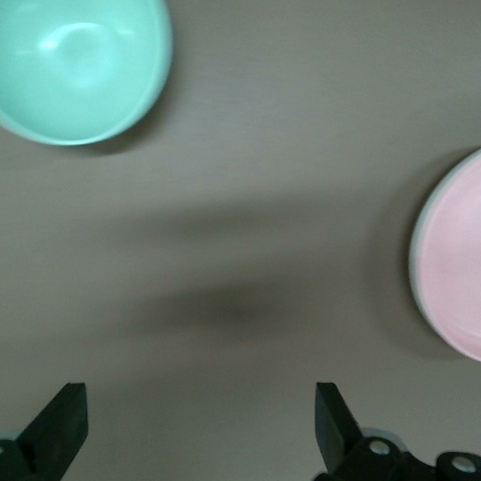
If you want to line up with the pink plate at <478, 237>, is it a left or a right move?
right

Could you tell me how far to the left or right the light blue plate at <66, 72> is from the fingers? I need it in cm. Digits only. Positive means left.
11.1

How far in front of the tool tip does the pink plate at <478, 237> sit along the tool axis, ignoring sideways offset? I need it in cm. Digits only.
18.3

What distance along the pointing axis separates the jaws from the light blue plate at <66, 72>? I need it in cm. Digits only.
14.3

